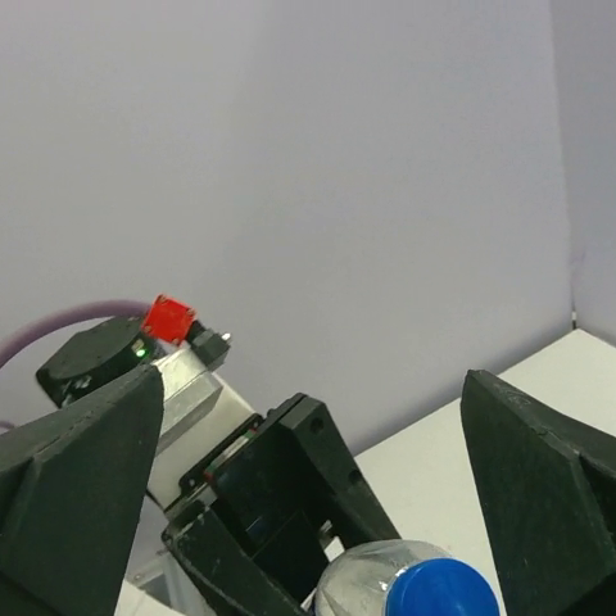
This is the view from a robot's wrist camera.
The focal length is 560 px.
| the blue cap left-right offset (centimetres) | 4 right |
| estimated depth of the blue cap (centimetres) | 16 |
